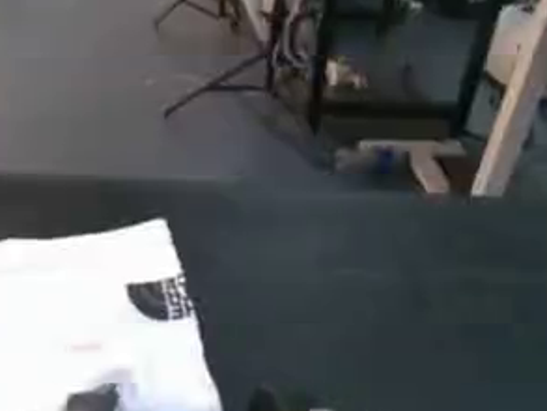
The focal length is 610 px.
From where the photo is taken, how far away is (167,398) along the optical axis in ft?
0.67

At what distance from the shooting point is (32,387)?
202mm

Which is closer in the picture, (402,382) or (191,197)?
(402,382)

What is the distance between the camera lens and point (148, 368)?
0.703ft

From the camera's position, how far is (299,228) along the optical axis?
0.977ft

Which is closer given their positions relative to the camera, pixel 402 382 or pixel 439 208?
pixel 402 382

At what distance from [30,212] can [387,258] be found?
0.561ft

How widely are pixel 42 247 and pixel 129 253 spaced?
0.04 metres

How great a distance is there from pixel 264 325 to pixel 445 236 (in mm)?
109

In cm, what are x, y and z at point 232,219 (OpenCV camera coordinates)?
(-2.1, 0.7, 29.9)

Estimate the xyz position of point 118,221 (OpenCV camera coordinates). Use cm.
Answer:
(-7.5, 0.8, 28.9)

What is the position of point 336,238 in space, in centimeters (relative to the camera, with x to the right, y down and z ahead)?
(2.8, 1.6, 29.6)

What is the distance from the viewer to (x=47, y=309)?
0.23 metres

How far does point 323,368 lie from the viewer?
9.02 inches

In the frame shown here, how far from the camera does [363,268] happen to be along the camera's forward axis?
0.28m

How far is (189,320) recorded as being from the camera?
0.24m

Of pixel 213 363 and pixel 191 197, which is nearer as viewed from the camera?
pixel 213 363

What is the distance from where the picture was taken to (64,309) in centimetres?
23.5

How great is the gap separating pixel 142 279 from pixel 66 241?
4.4cm

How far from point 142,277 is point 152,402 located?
0.07 meters
